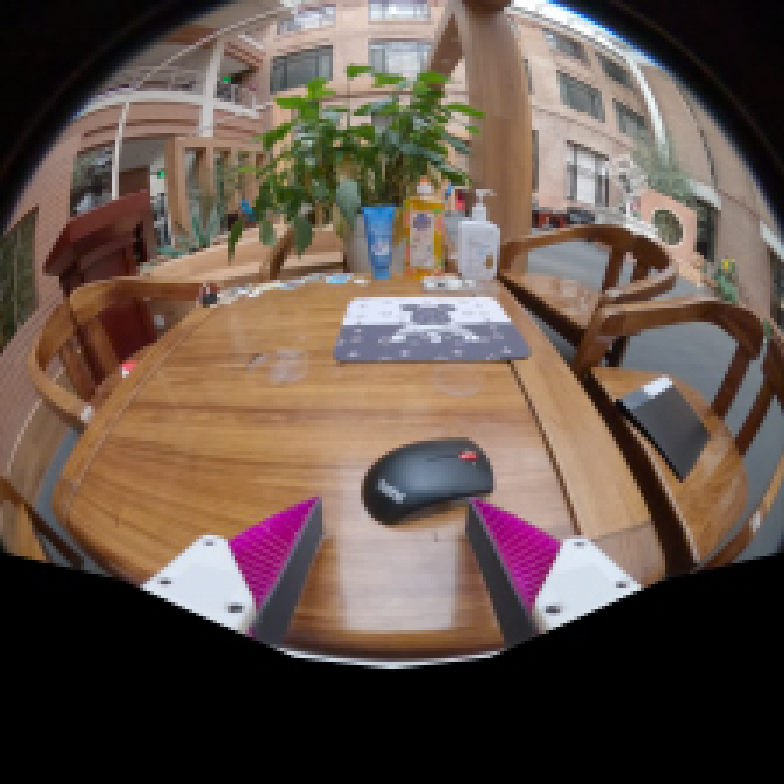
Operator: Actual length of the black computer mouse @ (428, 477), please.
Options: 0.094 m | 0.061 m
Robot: 0.094 m
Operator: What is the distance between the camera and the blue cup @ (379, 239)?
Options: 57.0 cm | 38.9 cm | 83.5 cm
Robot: 57.0 cm
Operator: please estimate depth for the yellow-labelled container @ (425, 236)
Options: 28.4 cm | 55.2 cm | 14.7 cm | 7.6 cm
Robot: 55.2 cm
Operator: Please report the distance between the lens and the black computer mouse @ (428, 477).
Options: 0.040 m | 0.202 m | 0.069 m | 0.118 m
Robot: 0.202 m
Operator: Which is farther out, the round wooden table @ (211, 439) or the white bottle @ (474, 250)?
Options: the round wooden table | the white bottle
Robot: the white bottle
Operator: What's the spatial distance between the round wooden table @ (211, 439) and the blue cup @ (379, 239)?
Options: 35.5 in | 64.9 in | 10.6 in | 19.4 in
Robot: 19.4 in
